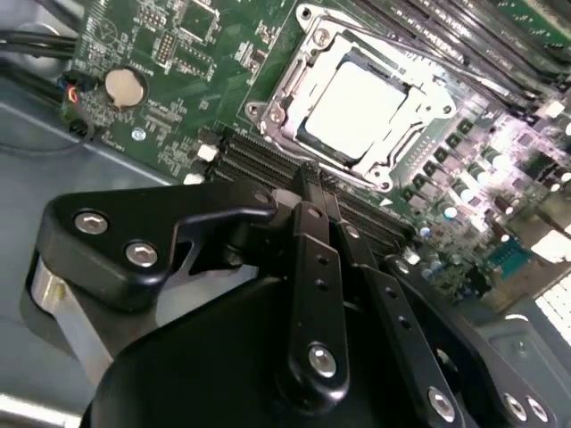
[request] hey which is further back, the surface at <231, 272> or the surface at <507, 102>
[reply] The farther one is the surface at <507, 102>.
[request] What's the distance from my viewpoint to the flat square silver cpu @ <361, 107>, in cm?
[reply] 19.1 cm from the camera.
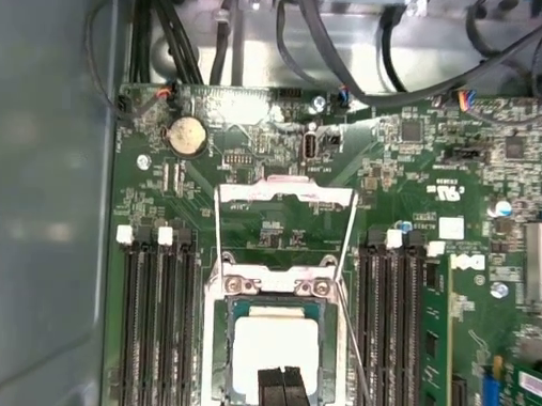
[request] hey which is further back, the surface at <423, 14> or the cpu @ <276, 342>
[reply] The farther one is the surface at <423, 14>.
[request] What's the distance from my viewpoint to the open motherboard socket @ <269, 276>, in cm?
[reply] 21.9 cm from the camera.
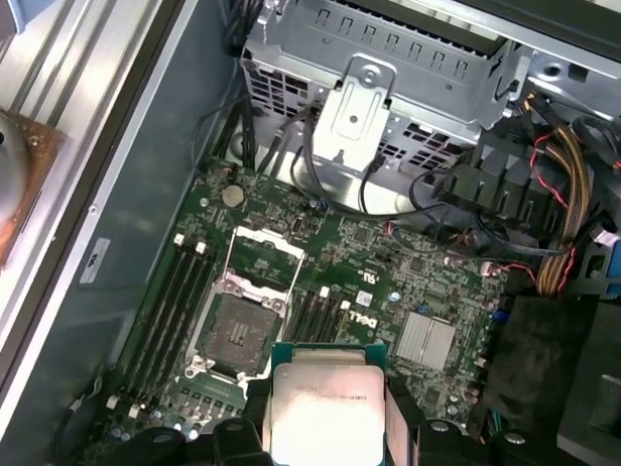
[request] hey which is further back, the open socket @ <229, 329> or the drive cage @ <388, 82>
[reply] The farther one is the open socket.
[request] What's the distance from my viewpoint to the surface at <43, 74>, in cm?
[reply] 39.7 cm from the camera.
